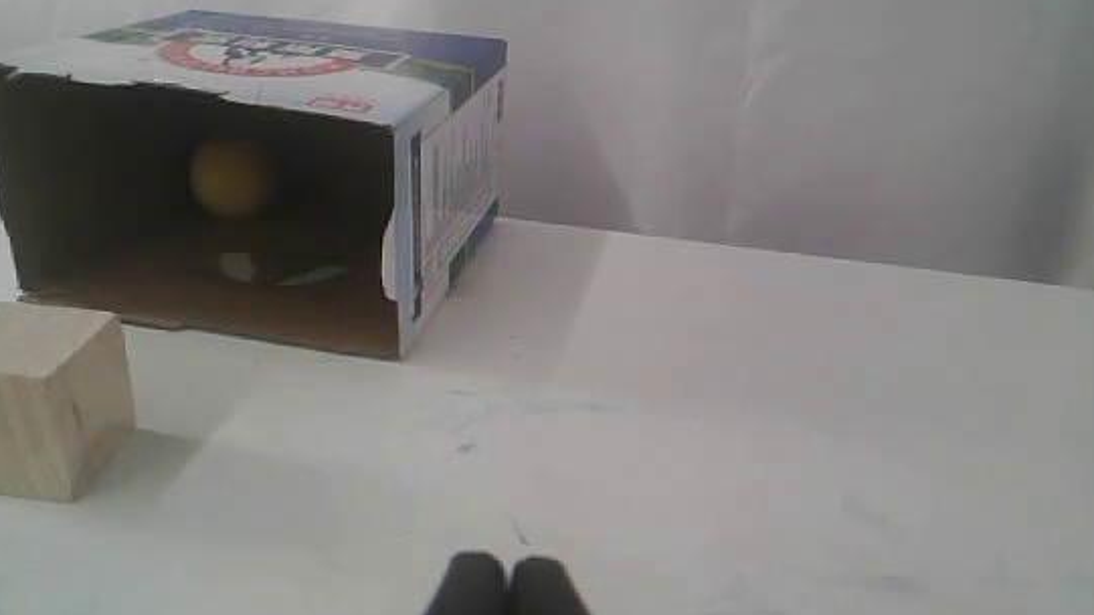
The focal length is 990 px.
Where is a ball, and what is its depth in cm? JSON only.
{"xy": [233, 177], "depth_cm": 71.2}
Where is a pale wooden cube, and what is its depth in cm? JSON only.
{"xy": [21, 397], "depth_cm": 41.3}
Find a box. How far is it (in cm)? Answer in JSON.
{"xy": [373, 124], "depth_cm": 49.0}
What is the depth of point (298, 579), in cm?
40.2
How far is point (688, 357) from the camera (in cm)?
58.0
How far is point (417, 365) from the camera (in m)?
0.560
